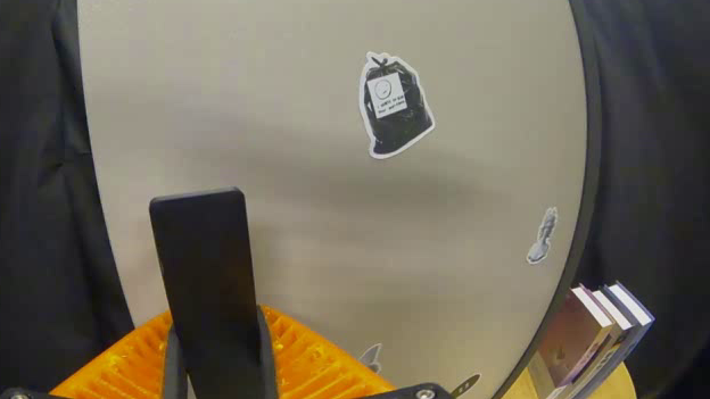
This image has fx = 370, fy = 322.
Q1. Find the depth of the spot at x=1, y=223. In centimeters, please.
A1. About 68.7 centimeters

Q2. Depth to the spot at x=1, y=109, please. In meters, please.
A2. About 0.666 meters

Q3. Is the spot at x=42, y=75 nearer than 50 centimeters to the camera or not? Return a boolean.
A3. False

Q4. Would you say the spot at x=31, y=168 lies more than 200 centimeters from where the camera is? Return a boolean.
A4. False

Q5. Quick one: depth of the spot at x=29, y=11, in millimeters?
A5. About 689 millimeters

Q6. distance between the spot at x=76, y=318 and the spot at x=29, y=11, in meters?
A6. About 1.204 meters

